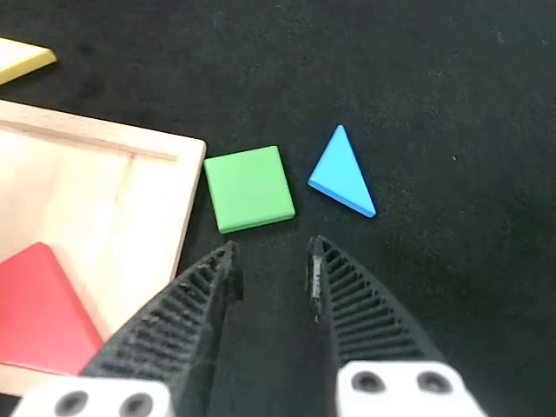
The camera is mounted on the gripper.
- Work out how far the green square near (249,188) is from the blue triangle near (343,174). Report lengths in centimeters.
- I'd say 4.5 cm.
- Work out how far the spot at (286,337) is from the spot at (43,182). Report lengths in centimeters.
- I'd say 13.3 cm.
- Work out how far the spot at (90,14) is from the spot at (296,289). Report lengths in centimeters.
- I'd say 18.6 cm.
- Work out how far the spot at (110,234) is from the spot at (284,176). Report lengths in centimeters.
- I'd say 8.4 cm.
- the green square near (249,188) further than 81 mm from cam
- Yes.
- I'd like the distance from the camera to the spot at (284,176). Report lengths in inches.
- Maybe 7.3 in.
